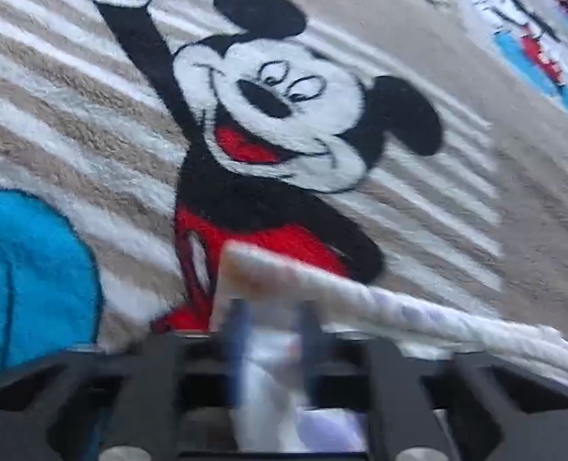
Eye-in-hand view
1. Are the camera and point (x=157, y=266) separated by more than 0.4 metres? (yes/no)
no
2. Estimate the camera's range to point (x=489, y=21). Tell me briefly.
Roughly 0.509 metres.
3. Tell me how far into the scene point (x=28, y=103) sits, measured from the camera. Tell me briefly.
Approximately 0.173 metres.
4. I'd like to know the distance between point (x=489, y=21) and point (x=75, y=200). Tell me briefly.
Straight line: 0.518 metres.
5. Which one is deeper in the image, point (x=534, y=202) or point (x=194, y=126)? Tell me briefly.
Point (x=534, y=202).
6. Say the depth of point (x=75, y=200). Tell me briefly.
About 0.164 metres.
